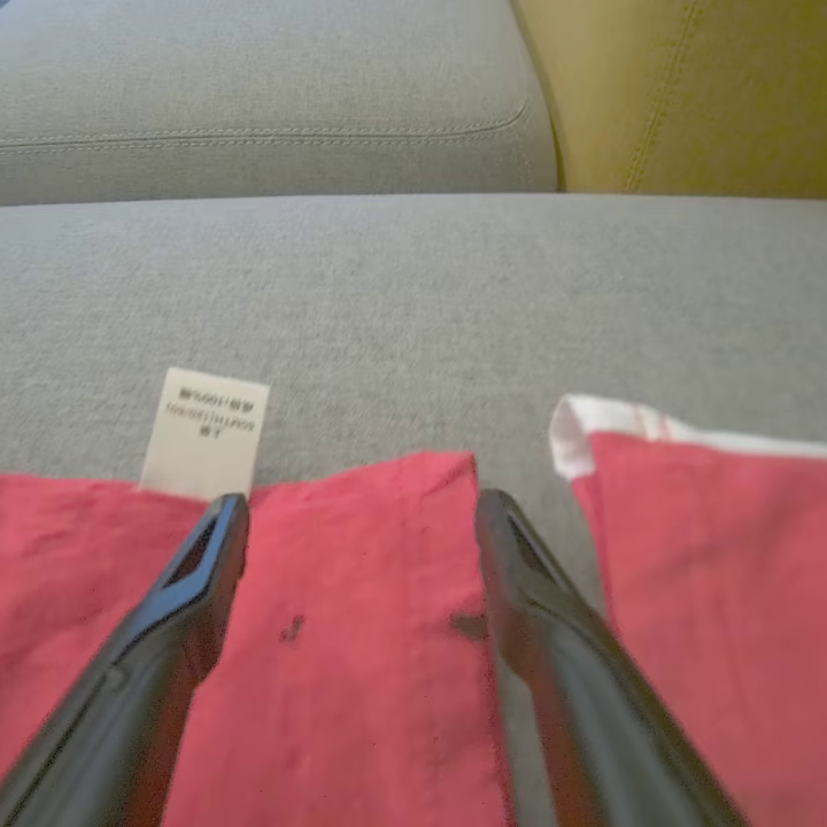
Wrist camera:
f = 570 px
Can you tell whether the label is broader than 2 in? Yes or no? No.
